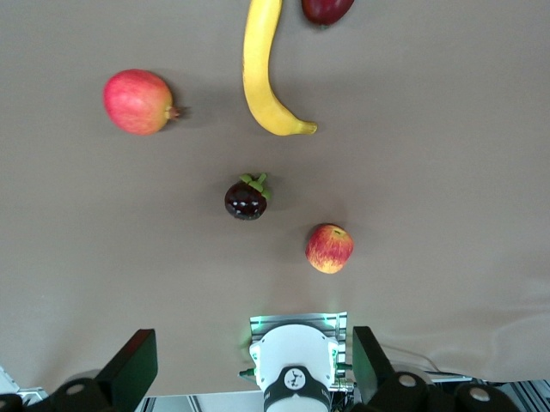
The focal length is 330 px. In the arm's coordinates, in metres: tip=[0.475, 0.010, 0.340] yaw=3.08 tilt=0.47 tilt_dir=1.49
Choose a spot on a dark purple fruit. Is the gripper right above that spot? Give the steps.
Dark purple fruit: pixel (247, 196)
Going straight down, the gripper lands at: (270, 128)
Gap right in the picture ≈ -0.034 m
Gap up in the picture ≈ -0.091 m
Picture right, in the arm's axes = (cos(yaw), sin(yaw)) = (cos(3.08), sin(3.08)) = (-0.998, 0.062)
Picture up, in the arm's axes = (-sin(yaw), cos(yaw)) = (-0.062, -0.998)
Move = gap right × picture right + gap up × picture up = -0.034 × (-0.998, 0.062) + (-0.091) × (-0.062, -0.998) = (0.040, 0.089) m
New position = tip + move = (0.475, 0.010) + (0.040, 0.089) = (0.515, 0.099) m
Length of the move = √(0.040² + 0.089²) = 0.098 m
Lined up (within 0.02 m)? 0.098 ≥ 0.02, so no
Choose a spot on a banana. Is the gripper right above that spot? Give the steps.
Banana: pixel (270, 113)
Going straight down, the gripper lands at: (270, 128)
Gap right in the picture ≈ 0.001 m
Gap up in the picture ≈ 0.020 m
Picture right, in the arm's axes = (cos(yaw), sin(yaw)) = (cos(3.08), sin(3.08)) = (-0.998, 0.062)
Picture up, in the arm's axes = (-sin(yaw), cos(yaw)) = (-0.062, -0.998)
Move = gap right × picture right + gap up × picture up = 0.001 × (-0.998, 0.062) + 0.020 × (-0.062, -0.998) = (-0.002, -0.020) m
New position = tip + move = (0.475, 0.010) + (-0.002, -0.020) = (0.473, -0.010) m
Length of the move = √((-0.002)² + (-0.020)²) = 0.02010 m
Lined up (within 0.02 m)? 0.02010 ≥ 0.02, so no
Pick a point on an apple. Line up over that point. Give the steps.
Apple: pixel (329, 248)
Going straight down, the gripper lands at: (270, 128)
Gap right in the picture ≈ 0.085 m
Gap up in the picture ≈ -0.178 m
Picture right, in the arm's axes = (cos(yaw), sin(yaw)) = (cos(3.08), sin(3.08)) = (-0.998, 0.062)
Picture up, in the arm's axes = (-sin(yaw), cos(yaw)) = (-0.062, -0.998)
Move = gap right × picture right + gap up × picture up = 0.085 × (-0.998, 0.062) + (-0.178) × (-0.062, -0.998) = (-0.074, 0.183) m
New position = tip + move = (0.475, 0.010) + (-0.074, 0.183) = (0.401, 0.193) m
Length of the move = √((-0.074)² + 0.183²) = 0.197 m
Lined up already (within 0.02 m)? 0.197 ≥ 0.02, so no
